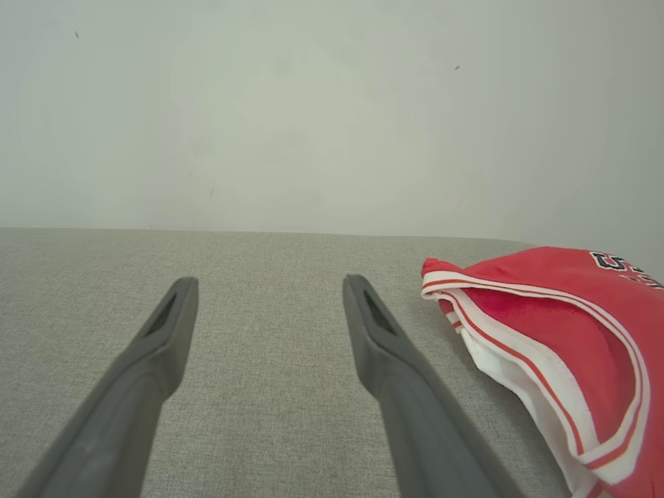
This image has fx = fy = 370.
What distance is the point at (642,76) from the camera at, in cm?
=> 60.6
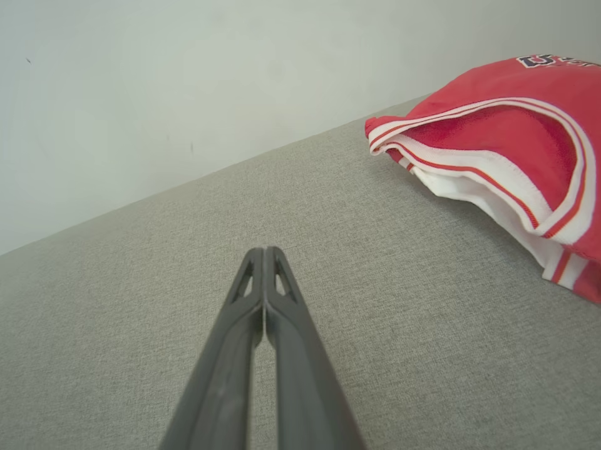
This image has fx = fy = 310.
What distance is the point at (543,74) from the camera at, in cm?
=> 23.8
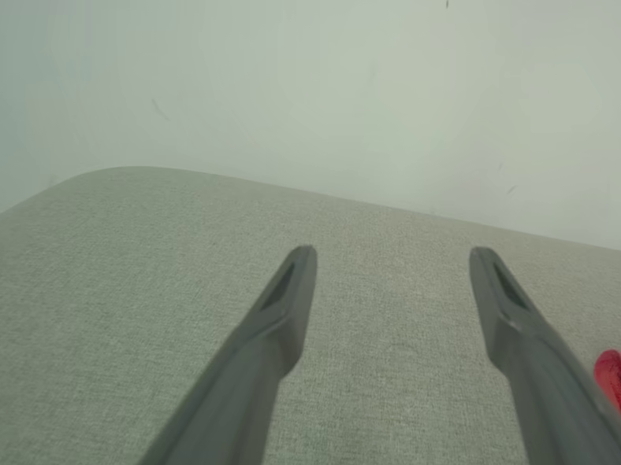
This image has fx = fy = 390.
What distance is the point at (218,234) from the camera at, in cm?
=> 35.7
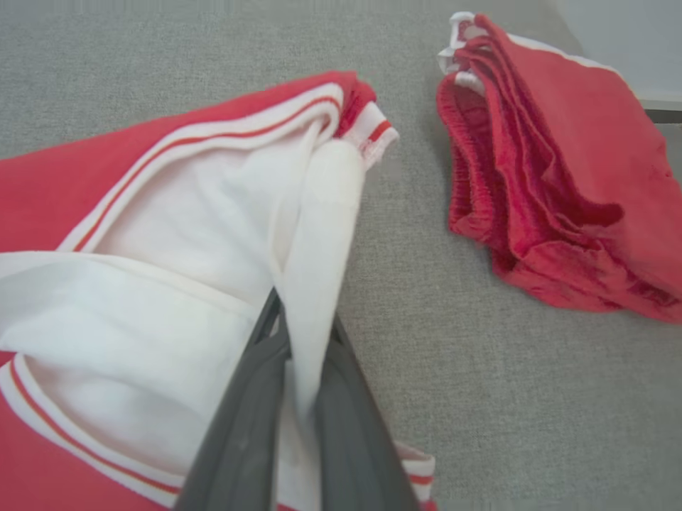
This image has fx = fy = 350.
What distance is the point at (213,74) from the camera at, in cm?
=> 22.3
